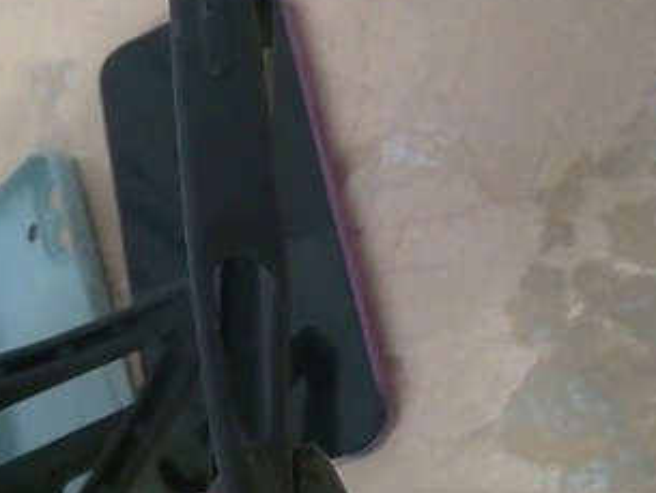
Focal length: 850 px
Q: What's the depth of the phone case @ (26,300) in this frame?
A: 32.4 centimeters
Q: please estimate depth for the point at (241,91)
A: 8.8 centimeters
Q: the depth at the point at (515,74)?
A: 21.8 centimeters
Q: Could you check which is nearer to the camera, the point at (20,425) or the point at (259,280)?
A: The point at (259,280)
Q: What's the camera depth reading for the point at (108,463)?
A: 19.6 centimeters
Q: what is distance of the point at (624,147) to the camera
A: 20.0 centimeters
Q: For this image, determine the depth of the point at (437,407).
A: 22.1 centimeters
